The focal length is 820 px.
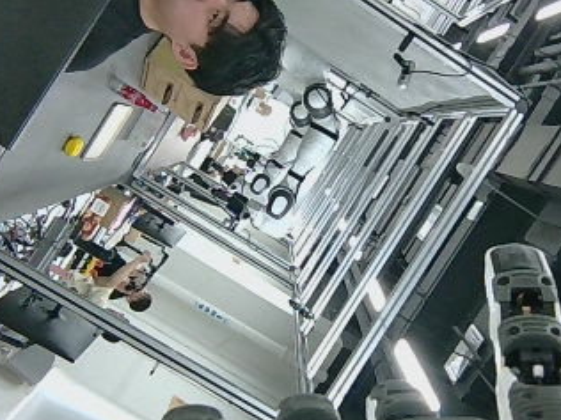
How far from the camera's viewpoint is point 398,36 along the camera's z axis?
2.558m

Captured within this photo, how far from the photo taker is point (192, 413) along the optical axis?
0.546 ft

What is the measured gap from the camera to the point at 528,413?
0.180m

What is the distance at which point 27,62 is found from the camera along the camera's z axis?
2.481 feet

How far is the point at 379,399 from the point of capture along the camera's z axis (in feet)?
0.590

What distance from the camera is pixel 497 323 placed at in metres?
0.216

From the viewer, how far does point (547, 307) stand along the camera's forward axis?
0.215 m
